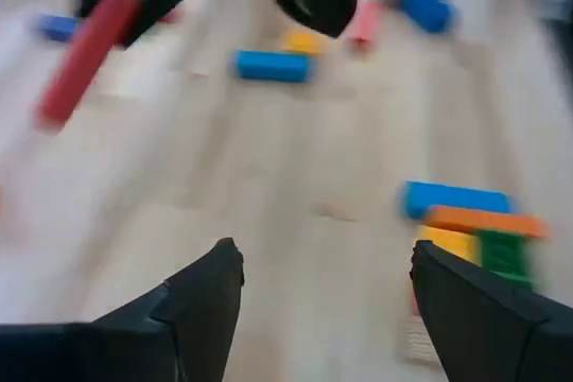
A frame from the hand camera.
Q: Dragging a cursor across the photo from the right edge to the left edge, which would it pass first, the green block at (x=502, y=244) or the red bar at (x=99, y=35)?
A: The green block.
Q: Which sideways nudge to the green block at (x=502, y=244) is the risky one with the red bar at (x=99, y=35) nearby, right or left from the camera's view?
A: Left.
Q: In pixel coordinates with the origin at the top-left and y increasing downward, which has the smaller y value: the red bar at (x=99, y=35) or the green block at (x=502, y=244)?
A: The red bar.
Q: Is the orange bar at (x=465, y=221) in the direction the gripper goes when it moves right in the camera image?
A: Yes.
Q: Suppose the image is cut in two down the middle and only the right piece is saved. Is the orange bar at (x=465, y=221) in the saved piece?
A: Yes.
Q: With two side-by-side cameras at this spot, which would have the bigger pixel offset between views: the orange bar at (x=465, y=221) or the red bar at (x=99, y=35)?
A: The red bar.
